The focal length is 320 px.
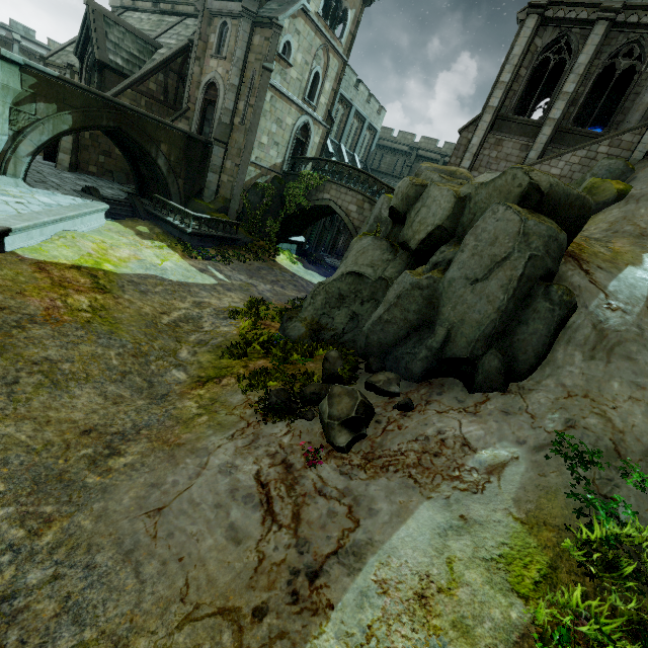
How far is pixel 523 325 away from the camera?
249 inches

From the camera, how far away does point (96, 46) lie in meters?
21.0

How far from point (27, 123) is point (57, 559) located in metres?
17.9

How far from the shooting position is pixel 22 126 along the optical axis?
1396 cm

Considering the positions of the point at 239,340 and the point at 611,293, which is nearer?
the point at 611,293

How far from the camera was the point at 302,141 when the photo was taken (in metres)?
24.4

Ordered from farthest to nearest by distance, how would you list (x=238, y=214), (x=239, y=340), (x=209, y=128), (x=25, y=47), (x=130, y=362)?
1. (x=25, y=47)
2. (x=209, y=128)
3. (x=238, y=214)
4. (x=239, y=340)
5. (x=130, y=362)

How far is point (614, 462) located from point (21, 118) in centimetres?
2238

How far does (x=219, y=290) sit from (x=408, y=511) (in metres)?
12.8

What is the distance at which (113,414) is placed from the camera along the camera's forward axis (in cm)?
682

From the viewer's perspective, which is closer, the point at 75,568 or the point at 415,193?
the point at 75,568

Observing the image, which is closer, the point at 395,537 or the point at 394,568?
the point at 394,568

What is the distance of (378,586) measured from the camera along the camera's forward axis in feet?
13.4

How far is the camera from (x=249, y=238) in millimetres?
22188

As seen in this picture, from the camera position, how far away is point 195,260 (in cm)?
1744

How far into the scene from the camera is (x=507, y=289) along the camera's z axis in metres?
6.27

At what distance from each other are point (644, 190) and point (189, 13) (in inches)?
1337

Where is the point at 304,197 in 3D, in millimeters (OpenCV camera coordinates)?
(-1394, -8900, 22875)

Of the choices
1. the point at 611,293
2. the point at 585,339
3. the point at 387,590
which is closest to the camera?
the point at 387,590

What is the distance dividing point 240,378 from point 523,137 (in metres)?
21.4

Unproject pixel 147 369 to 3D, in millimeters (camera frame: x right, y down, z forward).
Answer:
(-4737, 1208, 8688)

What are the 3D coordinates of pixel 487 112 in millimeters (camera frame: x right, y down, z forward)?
(9660, -12471, 19141)

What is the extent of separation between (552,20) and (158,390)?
26.2 m
